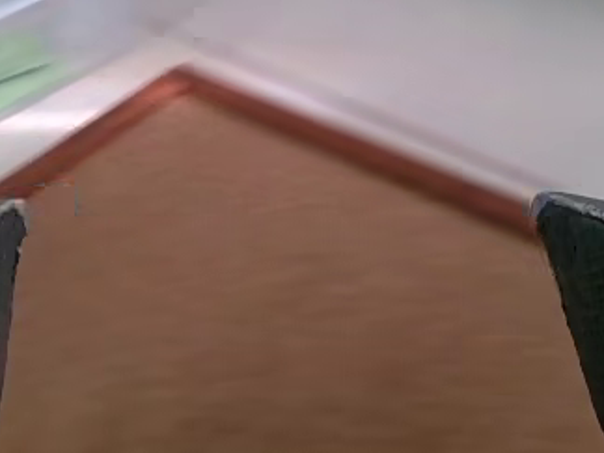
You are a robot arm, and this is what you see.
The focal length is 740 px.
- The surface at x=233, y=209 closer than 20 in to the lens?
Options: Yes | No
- Yes
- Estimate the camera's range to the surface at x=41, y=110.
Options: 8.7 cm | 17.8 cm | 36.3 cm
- 36.3 cm
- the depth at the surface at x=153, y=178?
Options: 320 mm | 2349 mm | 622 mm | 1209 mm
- 320 mm
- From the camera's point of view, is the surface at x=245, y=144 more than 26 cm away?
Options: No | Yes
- Yes
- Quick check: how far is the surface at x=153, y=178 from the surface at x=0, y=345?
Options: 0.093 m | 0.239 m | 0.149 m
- 0.239 m
